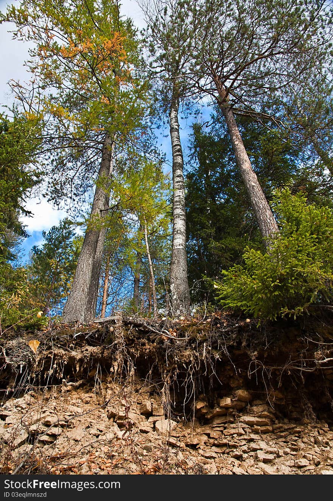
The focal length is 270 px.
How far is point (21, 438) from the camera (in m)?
2.865
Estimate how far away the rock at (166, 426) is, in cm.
329.5
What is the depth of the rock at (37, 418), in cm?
310.0
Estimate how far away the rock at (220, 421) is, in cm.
337.5
